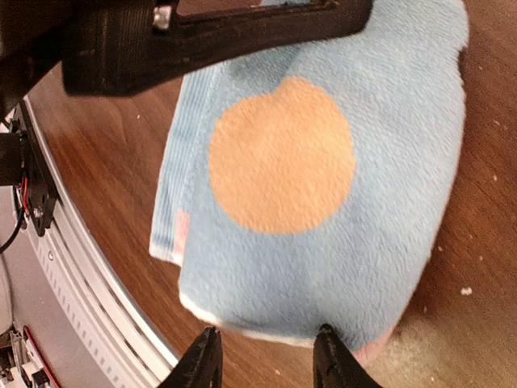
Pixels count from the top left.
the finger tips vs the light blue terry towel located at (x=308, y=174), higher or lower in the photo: lower
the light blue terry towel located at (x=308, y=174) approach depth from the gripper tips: 2 cm
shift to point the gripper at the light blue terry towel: 1 cm to the right / 6 cm up
